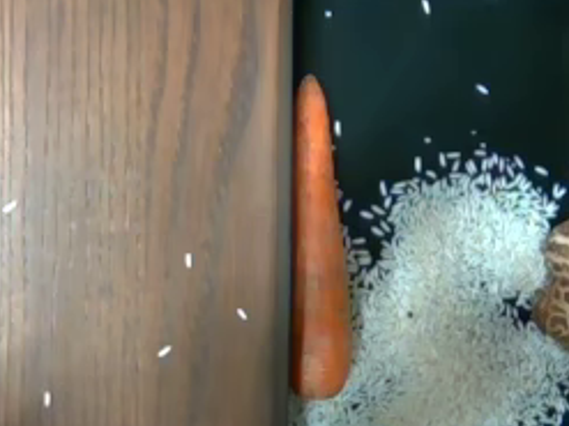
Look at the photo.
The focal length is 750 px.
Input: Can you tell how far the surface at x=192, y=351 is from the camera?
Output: The surface at x=192, y=351 sits about 32.3 centimetres away.
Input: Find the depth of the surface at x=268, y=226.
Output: 33.1 centimetres from the camera.
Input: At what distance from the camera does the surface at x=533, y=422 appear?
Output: 37.1 centimetres or so.
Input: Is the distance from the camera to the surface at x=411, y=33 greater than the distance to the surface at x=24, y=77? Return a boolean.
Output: True
